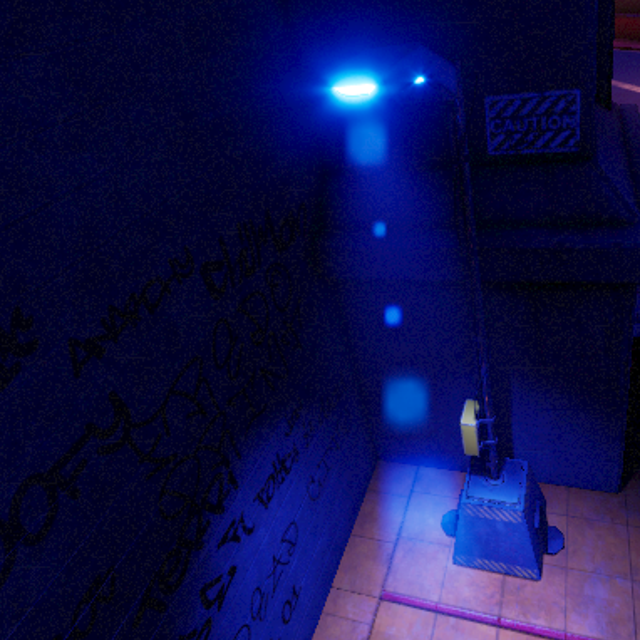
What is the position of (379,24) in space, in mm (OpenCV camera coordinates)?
(591, -2897, 4934)

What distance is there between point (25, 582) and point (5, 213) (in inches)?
79.2

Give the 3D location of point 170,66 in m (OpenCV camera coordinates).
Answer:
(-1.08, -1.88, 3.92)

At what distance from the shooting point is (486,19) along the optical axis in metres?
4.52

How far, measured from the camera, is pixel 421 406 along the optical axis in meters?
7.33

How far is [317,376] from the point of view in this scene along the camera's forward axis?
6.38 m

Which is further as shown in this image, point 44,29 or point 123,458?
point 123,458

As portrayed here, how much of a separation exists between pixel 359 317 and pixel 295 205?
5.86ft

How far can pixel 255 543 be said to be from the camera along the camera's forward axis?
5.41 m

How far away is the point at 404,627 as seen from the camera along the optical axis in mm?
6425

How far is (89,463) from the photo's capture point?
143 inches

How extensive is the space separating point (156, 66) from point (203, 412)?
2.66 m

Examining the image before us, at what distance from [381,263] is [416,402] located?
2.40 metres

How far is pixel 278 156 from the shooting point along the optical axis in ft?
17.5

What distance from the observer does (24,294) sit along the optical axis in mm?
3137

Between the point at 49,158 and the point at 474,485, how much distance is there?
17.9ft

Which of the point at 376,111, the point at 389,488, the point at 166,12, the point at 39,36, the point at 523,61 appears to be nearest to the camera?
the point at 39,36

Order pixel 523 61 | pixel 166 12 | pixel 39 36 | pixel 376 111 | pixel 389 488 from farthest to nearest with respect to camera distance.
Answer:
pixel 389 488 → pixel 376 111 → pixel 523 61 → pixel 166 12 → pixel 39 36

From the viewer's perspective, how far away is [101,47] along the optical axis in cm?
340

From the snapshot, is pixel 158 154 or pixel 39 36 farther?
pixel 158 154

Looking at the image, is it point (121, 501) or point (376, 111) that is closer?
point (121, 501)

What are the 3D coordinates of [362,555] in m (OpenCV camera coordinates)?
(0.61, 3.00, 7.26)

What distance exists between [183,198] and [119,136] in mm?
692
